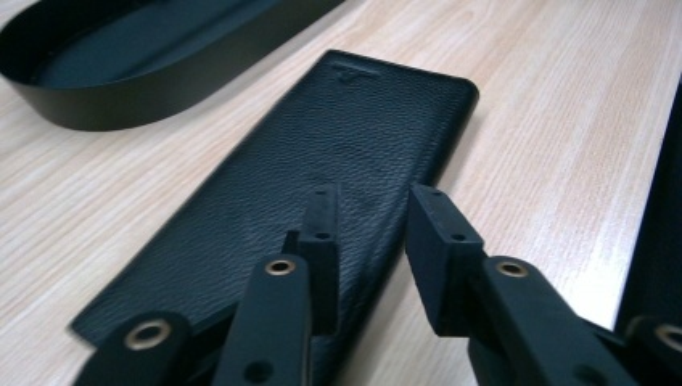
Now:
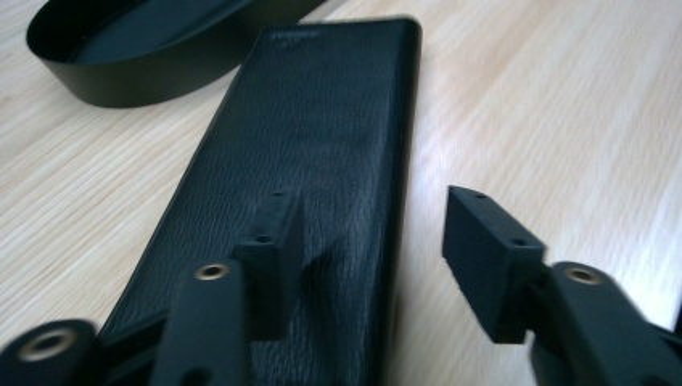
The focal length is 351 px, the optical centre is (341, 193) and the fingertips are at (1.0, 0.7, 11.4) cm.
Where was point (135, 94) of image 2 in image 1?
[108, 118]
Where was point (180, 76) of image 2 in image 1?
[158, 101]
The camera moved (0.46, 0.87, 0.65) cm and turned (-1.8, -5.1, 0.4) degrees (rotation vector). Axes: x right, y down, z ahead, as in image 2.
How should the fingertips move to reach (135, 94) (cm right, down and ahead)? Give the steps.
Match in image 1: (108, 118)
Lens distortion: small
With the camera's turn undone = (108, 118) rotated by (1.8, 5.1, -0.4) degrees = (149, 112)
Disparity in y = 112 - 94 = 18 px
Pixels from centre = 112 - 193 = -81 px
Depth = (focal length * move down - pixels from centre * move ahead) / disparity = (351 * 0.87 - (-81) * 0.65) / 18 = (305.37 - (-52.65)) / 18 = 358.02 / 18 = 19.9 cm
Right of the camera = (x - centre x) * depth / focal length = (135 - 341) * 19.9 / 351 = -11.7 cm
Down from the camera = (y - centre y) * depth / focal length = (94 - 193) * 19.9 / 351 = -5.6 cm
Offset = (right, down, depth) - fingertips = (-11.7, -5.6, 19.9) - (1.0, 0.7, 11.4) = (-12.7, -6.3, 8.5) cm
If I closed now, would that point be between the fingertips? no
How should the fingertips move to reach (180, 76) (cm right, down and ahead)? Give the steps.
Match in image 1: (158, 101)
Lens distortion: small
With the camera's turn undone = (158, 101) rotated by (1.8, 5.1, -0.4) degrees = (194, 94)
Disparity in y = 94 - 76 = 18 px
Pixels from centre = 94 - 193 = -99 px
Depth = (focal length * move down - pixels from centre * move ahead) / disparity = (351 * 0.87 - (-99) * 0.65) / 18 = (305.37 - (-64.35)) / 18 = 369.72 / 18 = 20.5 cm
Right of the camera = (x - centre x) * depth / focal length = (180 - 341) * 20.5 / 351 = -9.4 cm
Down from the camera = (y - centre y) * depth / focal length = (76 - 193) * 20.5 / 351 = -6.8 cm
Offset = (right, down, depth) - fingertips = (-9.4, -6.8, 20.5) - (1.0, 0.7, 11.4) = (-10.4, -7.5, 9.1) cm
If I closed now, would that point be between the fingertips? no
